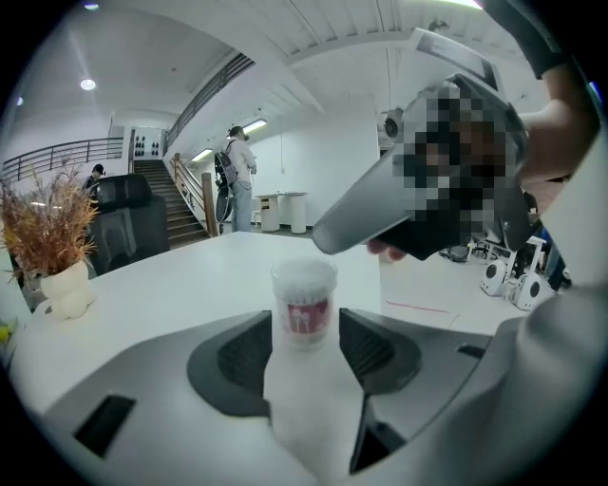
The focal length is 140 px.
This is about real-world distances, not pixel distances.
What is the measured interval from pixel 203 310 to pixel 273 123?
3.671 m

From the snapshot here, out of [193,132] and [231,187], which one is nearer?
[231,187]

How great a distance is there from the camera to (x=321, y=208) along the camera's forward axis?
2636mm

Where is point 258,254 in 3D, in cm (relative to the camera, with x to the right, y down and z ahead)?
(-12.5, 2.9, 37.0)

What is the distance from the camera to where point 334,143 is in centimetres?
220.2

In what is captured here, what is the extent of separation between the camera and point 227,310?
173 mm

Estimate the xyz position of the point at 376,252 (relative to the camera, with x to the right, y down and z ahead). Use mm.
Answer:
(61, 8, 116)

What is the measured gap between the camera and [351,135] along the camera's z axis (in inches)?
80.64

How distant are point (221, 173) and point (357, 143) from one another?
2.135 m

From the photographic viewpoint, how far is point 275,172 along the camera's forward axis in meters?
2.857

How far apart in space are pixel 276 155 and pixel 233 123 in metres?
1.266

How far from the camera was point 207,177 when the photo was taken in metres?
2.184

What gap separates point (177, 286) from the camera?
0.682 feet

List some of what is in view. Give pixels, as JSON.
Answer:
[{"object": "cotton swab container", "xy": [305, 296]}]

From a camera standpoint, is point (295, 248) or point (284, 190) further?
point (284, 190)

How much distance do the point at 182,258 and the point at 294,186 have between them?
271.5 centimetres

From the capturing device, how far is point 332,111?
2.023 metres

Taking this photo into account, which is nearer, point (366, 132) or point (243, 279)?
point (243, 279)
